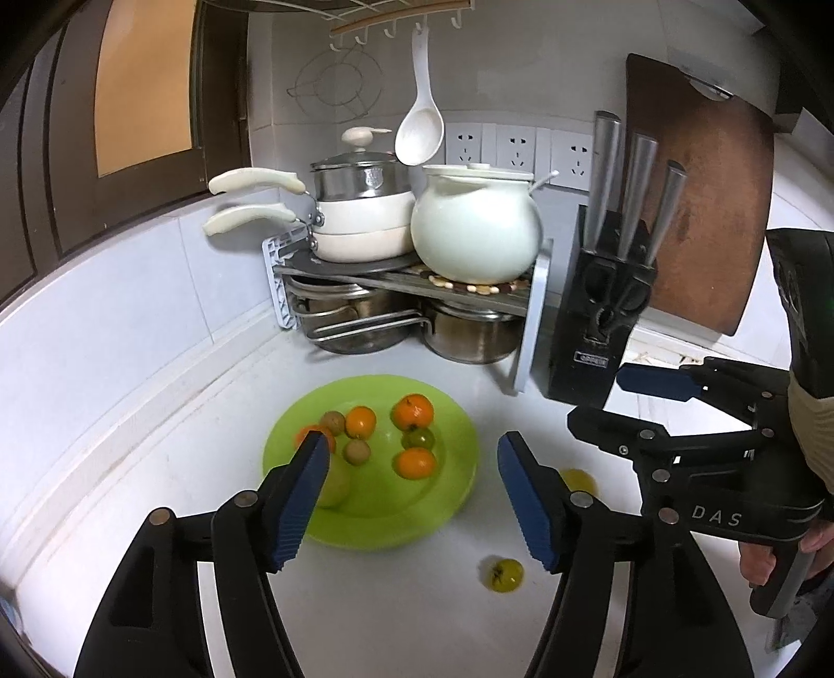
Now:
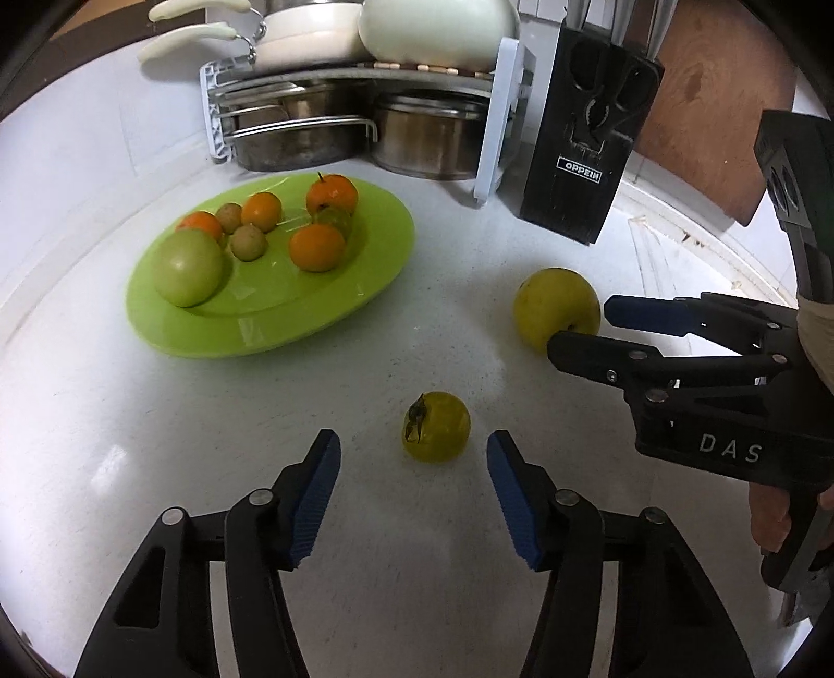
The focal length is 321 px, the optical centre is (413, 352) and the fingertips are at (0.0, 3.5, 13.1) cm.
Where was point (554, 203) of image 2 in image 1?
[573, 385]
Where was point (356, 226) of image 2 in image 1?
[433, 434]
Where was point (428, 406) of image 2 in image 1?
[501, 568]
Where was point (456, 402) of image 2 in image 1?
[516, 562]
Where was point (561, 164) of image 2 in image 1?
[577, 357]
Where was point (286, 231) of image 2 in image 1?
[381, 439]
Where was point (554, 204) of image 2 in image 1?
[573, 386]
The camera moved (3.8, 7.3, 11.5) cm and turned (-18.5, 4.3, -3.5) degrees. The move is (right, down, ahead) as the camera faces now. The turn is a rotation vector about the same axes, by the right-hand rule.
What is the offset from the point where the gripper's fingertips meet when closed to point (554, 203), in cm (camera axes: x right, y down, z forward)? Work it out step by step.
In image 1: (573, 385)
Lens distortion: too large to triangulate
Estimated depth ≈ 25.4 cm
Right of the camera ≈ 13.1 cm
Down from the camera ≈ -13.8 cm
Offset = (right, down, depth) − fingertips = (13.1, -13.8, 25.4) − (0.0, 3.5, 13.1) = (13.1, -17.3, 12.3) cm
If I closed now, would that point be between the fingertips? no
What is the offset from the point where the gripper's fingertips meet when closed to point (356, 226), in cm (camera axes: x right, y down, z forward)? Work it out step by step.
In image 1: (433, 434)
Lens distortion: too large to triangulate
Estimated depth ≈ 23.0 cm
Right of the camera ≈ -4.4 cm
Down from the camera ≈ -9.6 cm
Offset = (right, down, depth) − fingertips = (-4.4, -9.6, 23.0) − (0.0, 3.5, 13.1) = (-4.4, -13.1, 9.9) cm
If I closed now, would that point be between the fingertips? no
